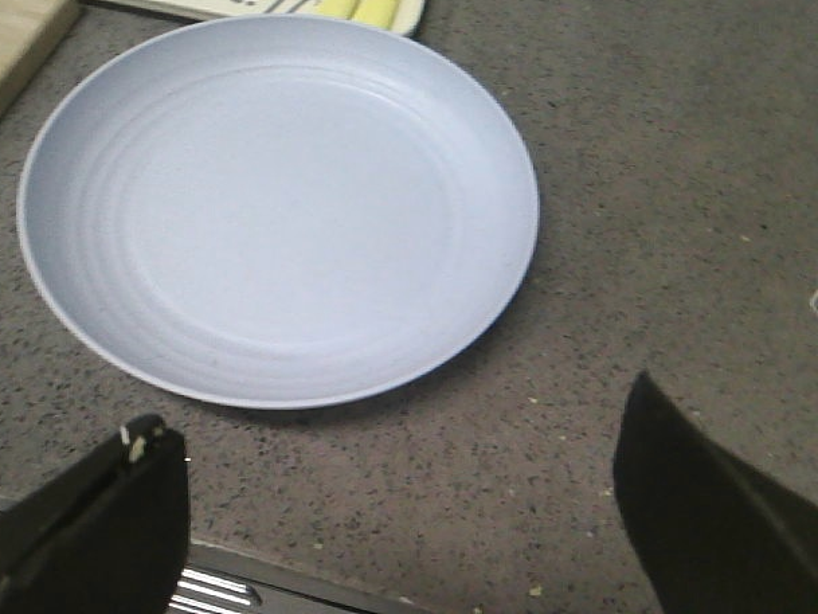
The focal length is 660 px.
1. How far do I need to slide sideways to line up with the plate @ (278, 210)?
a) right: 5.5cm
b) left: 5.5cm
b)
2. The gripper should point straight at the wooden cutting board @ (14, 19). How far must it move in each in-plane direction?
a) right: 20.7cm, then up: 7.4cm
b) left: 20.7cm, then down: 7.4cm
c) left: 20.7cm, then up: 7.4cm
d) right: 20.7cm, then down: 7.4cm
c)
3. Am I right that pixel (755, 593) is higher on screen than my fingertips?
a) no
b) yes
a)
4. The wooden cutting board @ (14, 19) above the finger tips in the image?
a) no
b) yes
b)
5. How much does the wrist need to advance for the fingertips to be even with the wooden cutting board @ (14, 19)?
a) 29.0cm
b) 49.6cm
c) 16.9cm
a)
